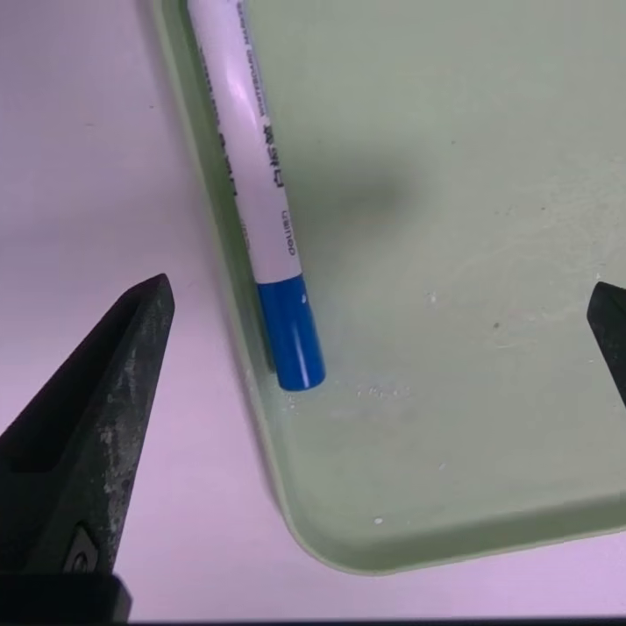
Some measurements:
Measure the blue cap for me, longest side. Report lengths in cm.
3.7 centimetres
